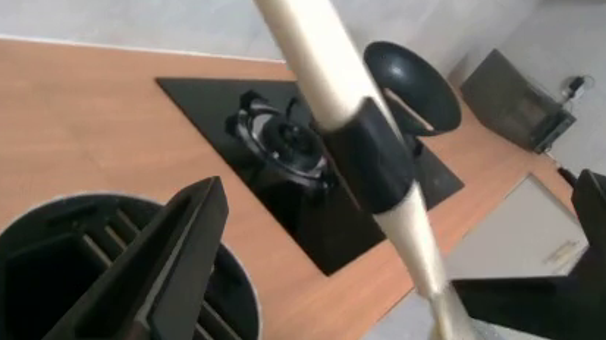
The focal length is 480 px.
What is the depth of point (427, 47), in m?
1.57
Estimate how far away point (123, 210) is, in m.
0.28
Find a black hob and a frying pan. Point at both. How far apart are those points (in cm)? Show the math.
Black hob: pixel (248, 115), depth ≈ 75.2 cm
Frying pan: pixel (405, 75), depth ≈ 116.6 cm
Offset in the image plane ≈ 33.3 cm
Depth offset = 116.6 - 75.2 = 41.4 cm
Distance = √(offset in the image plane² + depth offset²) = √(33.3² + 41.4²) = 53.1 cm
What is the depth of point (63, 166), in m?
0.52
